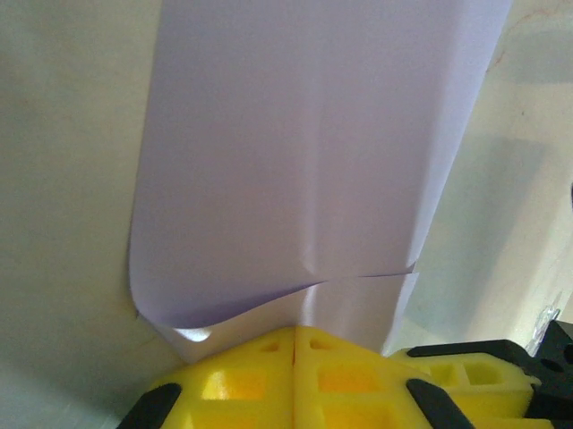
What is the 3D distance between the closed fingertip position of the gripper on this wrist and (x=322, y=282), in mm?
18

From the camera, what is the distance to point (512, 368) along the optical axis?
109 millimetres

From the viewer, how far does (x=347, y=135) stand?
8.2 centimetres

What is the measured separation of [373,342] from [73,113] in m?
0.118

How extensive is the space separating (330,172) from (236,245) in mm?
28

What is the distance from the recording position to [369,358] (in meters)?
0.071

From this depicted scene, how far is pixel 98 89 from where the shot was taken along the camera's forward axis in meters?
0.047

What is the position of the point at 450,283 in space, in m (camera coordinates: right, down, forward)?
(0.076, 0.032, 0.162)

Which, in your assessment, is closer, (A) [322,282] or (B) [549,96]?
(A) [322,282]

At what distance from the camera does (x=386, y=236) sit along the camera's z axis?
0.109 meters

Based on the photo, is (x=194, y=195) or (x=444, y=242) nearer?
(x=194, y=195)

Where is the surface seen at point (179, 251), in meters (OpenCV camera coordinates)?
(-0.019, 0.007, 0.063)

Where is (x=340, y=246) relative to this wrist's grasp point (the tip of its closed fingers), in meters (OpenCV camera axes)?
(0.013, -0.026, 0.001)

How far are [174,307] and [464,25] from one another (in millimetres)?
106

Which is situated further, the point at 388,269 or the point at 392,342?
the point at 392,342

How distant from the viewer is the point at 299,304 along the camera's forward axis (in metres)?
0.091

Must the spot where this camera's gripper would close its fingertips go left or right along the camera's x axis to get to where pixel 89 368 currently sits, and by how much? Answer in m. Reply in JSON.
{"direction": "left", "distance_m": 0.035}

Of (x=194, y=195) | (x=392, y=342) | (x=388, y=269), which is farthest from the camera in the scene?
(x=392, y=342)

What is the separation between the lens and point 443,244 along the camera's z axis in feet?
0.463

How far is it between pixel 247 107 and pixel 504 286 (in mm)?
237

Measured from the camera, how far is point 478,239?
0.166 meters

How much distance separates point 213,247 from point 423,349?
9.7 cm

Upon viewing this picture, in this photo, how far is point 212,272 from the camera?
70mm

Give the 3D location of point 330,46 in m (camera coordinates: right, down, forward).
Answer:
(0.009, -0.034, 0.070)

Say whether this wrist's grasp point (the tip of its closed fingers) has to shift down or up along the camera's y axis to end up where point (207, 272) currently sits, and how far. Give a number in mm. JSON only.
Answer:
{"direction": "up", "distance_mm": 23}

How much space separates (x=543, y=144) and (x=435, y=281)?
105 mm

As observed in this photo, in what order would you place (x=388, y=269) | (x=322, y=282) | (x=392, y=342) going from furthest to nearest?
(x=392, y=342)
(x=388, y=269)
(x=322, y=282)
